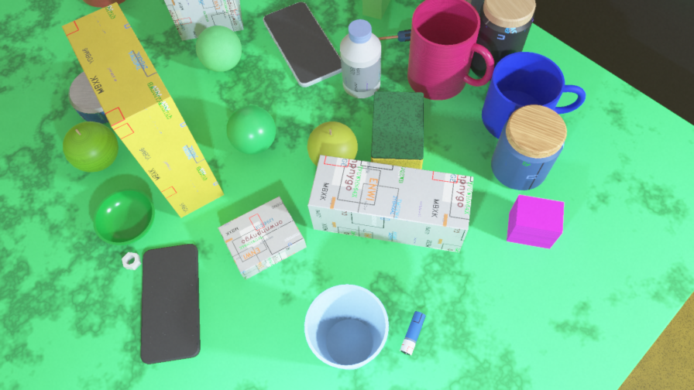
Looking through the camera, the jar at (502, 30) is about 725mm away.
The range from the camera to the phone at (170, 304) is 683mm.
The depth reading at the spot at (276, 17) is 884mm.
